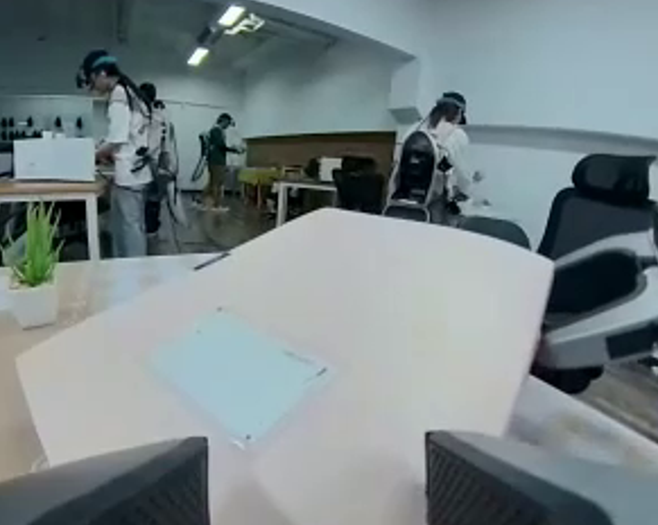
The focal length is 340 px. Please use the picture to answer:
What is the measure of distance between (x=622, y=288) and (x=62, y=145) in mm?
2289

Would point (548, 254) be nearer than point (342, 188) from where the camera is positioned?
Yes

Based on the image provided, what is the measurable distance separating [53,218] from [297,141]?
3.541 meters

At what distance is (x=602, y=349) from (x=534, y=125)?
269.4 centimetres

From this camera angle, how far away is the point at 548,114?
2138 millimetres

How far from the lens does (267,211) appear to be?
17.659 feet

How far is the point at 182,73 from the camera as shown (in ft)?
17.294

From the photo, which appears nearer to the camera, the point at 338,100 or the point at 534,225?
the point at 534,225

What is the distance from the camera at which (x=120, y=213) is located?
6.158 feet

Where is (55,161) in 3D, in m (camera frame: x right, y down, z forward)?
(-1.554, -0.583, 1.578)

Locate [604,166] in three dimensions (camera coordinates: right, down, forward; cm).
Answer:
(94.8, -33.1, 97.7)

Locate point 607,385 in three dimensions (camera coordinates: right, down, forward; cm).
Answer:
(163.8, 71.5, 163.2)

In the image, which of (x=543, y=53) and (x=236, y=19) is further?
(x=236, y=19)

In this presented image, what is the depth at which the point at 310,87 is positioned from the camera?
4.651 m

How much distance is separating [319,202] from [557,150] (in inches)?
131.29

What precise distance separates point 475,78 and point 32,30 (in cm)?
672.5

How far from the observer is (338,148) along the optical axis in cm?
430.7

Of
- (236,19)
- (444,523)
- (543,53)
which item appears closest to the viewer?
(444,523)

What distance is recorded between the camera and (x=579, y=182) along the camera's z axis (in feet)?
3.533

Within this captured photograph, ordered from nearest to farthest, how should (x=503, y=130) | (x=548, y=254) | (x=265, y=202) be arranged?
(x=548, y=254)
(x=503, y=130)
(x=265, y=202)

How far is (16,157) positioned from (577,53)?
370.1 cm

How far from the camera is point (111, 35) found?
465.0 centimetres

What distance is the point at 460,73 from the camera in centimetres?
267.5
